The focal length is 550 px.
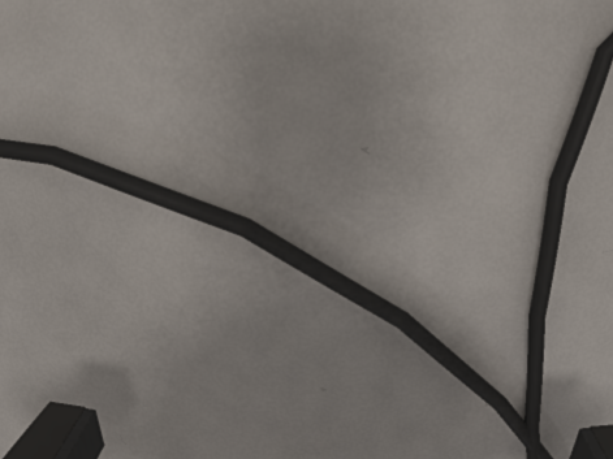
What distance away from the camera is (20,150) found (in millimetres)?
99

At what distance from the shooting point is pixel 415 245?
10.7 cm

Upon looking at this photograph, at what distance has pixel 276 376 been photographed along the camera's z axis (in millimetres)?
119

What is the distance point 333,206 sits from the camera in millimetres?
104

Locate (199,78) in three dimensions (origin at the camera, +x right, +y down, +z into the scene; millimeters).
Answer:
(-20, -27, 97)

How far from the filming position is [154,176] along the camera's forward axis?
10.4cm

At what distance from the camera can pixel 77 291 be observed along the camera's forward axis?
11.3 cm

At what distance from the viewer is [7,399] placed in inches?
4.97

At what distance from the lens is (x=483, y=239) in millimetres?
106

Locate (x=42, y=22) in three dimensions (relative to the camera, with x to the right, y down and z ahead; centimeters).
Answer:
(-5.2, -4.0, 9.4)

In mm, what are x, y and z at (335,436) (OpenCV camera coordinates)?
(6, 49, 124)

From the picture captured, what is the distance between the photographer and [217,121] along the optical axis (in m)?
0.100
